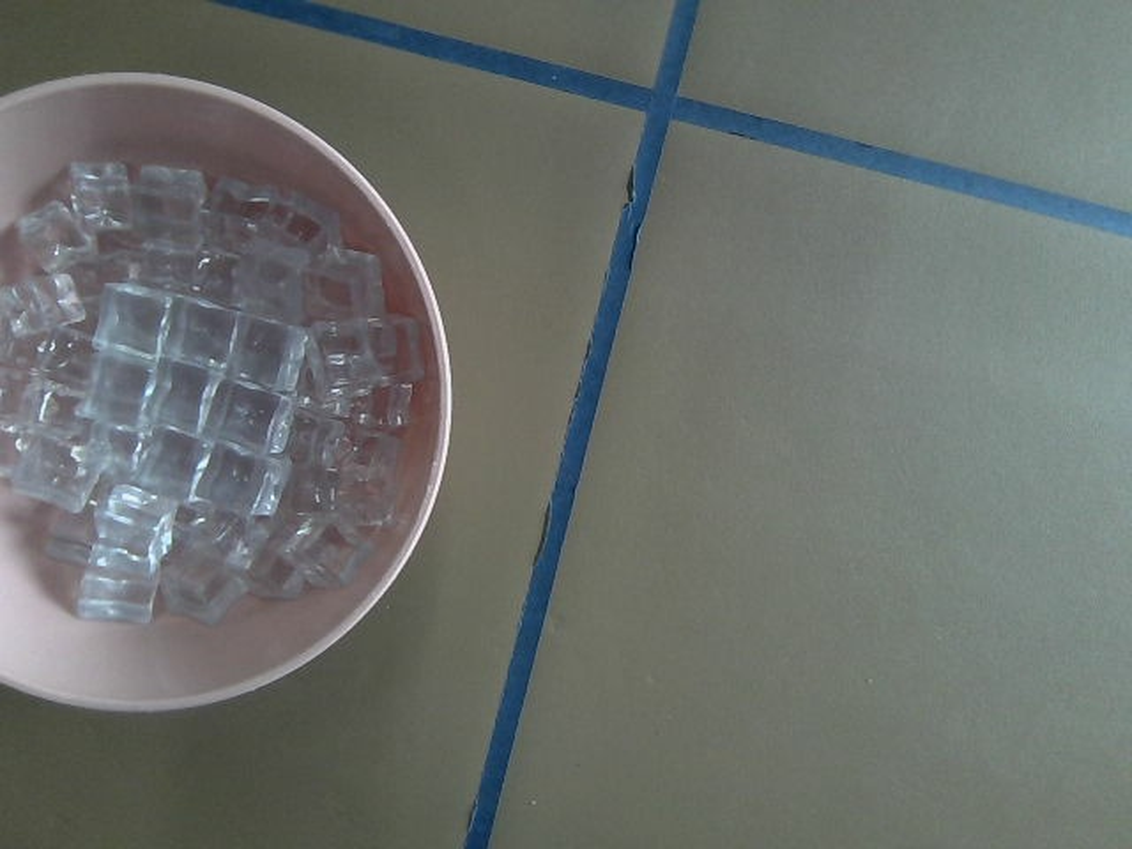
- What's the ice near <53, 237>'s width?
- approximately 0.9 inches
